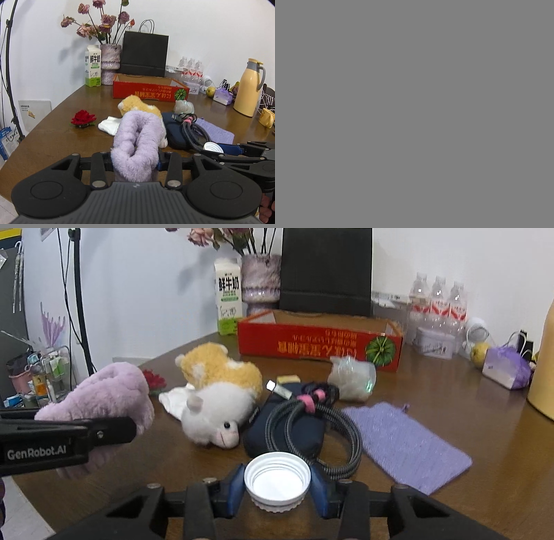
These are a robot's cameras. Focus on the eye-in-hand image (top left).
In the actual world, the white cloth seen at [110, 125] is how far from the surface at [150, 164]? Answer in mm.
Approximately 219 mm.

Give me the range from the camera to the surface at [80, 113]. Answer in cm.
Approximately 29.4 cm.

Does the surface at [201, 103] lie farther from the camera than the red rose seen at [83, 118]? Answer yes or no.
Yes.

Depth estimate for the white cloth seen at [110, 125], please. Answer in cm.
Approximately 30.2 cm.

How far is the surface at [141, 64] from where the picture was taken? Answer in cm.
Approximately 69.1 cm.

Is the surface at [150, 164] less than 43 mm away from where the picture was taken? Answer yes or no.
No.

